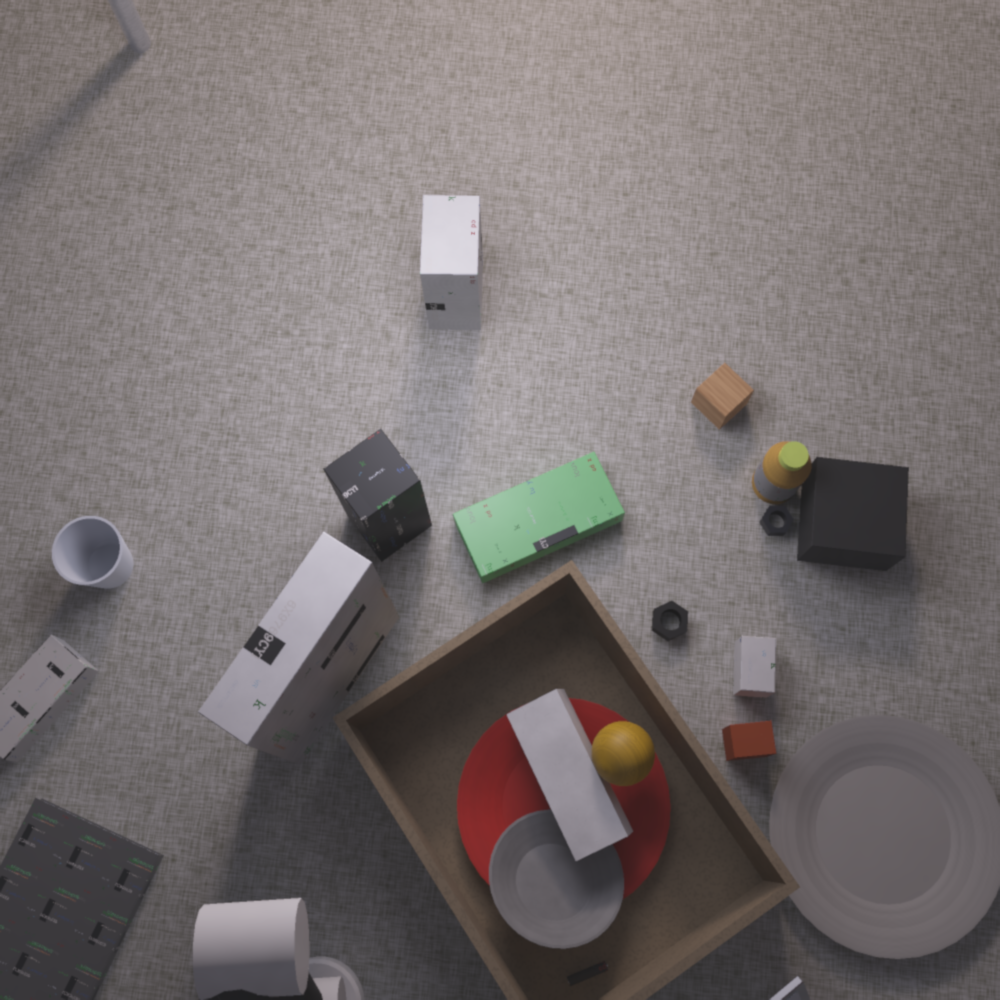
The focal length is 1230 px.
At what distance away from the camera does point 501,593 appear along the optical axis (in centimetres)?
143.0

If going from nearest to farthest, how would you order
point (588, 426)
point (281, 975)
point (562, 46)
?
point (281, 975) → point (588, 426) → point (562, 46)

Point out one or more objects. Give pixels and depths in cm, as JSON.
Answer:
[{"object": "plate", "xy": [888, 836], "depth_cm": 134.9}]

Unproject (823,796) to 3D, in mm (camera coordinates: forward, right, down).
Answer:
(1361, 356, 327)

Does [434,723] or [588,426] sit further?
[588,426]

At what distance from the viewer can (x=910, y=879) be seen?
4.385 feet

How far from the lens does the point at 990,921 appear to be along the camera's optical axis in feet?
4.357

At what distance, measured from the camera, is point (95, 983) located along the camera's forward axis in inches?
51.30

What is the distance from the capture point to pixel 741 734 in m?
1.329

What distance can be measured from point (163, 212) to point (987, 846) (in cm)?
122.8

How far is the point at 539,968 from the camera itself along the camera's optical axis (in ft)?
4.324

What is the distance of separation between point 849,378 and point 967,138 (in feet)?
1.216

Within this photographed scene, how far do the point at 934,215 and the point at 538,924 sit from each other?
0.983m

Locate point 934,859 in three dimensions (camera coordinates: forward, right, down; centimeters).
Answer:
(134.2, 47.2, 39.1)

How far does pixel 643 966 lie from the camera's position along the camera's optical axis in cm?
131.7

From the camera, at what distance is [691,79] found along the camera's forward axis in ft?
5.275

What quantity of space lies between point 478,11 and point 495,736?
95.0 cm

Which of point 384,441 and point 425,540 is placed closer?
point 384,441
